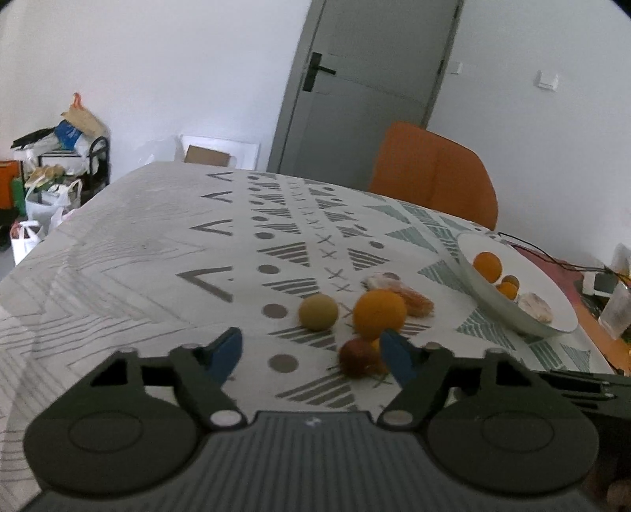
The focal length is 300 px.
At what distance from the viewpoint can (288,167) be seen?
163.8 cm

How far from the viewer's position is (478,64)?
110.7cm

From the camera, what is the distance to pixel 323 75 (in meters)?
1.36

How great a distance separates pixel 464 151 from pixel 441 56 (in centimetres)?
110.2

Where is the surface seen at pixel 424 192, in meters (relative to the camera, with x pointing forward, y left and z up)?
(0.802, -0.328, 0.207)

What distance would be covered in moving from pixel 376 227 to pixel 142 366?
346 mm

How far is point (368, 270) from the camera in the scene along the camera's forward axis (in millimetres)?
293

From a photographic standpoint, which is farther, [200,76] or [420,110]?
[420,110]

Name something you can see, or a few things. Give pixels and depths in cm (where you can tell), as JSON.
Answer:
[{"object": "patterned cloth", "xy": [158, 252], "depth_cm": 22.5}, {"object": "rack", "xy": [55, 169]}]

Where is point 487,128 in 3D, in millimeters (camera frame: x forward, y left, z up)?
(1116, -833, 643)

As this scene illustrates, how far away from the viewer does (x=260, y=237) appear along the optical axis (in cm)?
28.3

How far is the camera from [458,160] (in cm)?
79.8

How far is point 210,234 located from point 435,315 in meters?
0.23

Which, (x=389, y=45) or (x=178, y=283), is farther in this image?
(x=389, y=45)

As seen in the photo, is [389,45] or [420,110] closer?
[389,45]

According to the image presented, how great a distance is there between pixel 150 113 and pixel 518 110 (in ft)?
6.06

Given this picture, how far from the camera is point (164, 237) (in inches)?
9.65

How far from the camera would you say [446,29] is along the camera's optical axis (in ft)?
4.05
